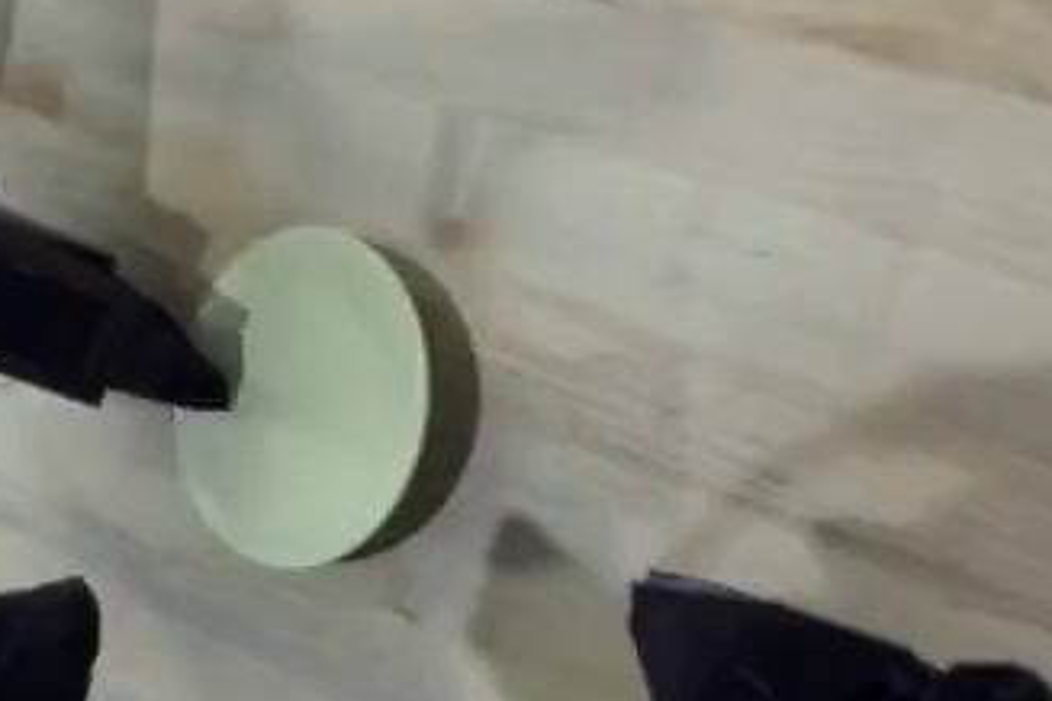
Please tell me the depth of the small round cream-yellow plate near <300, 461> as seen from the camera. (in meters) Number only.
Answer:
0.397
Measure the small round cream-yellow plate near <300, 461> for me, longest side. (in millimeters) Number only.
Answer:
114
